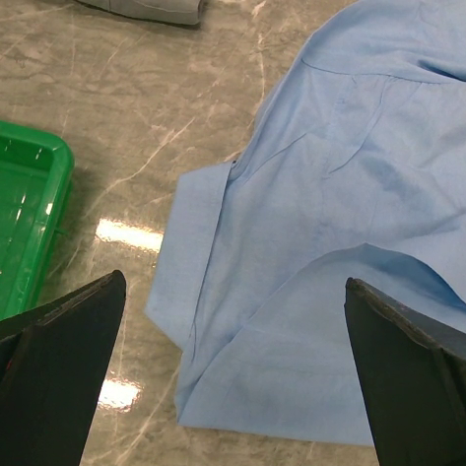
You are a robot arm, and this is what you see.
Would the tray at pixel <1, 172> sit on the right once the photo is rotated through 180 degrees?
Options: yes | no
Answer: yes
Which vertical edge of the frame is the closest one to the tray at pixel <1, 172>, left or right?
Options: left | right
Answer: left
